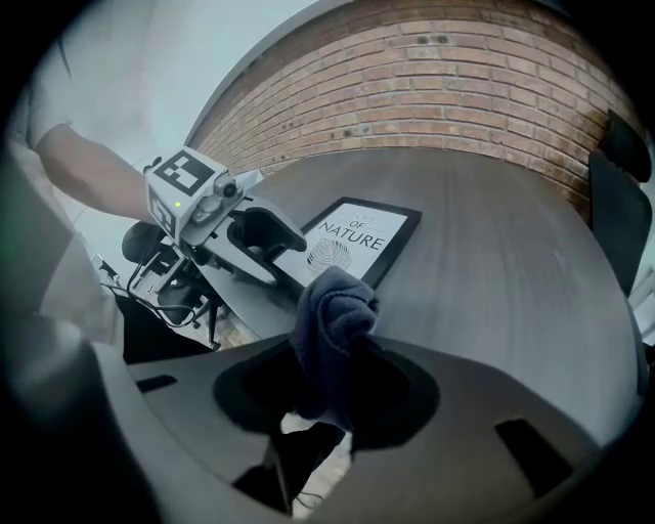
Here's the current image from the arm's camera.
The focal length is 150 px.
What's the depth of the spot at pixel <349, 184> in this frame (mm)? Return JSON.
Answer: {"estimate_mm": 368}
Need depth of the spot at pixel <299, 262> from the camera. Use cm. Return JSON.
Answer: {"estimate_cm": 21.1}
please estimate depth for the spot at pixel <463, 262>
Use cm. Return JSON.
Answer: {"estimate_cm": 14.8}
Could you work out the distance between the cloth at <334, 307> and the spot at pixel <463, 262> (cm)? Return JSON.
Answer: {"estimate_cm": 16.7}
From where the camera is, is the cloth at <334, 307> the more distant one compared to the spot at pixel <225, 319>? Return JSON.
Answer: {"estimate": false}
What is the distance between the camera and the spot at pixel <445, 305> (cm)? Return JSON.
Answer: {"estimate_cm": 12.5}
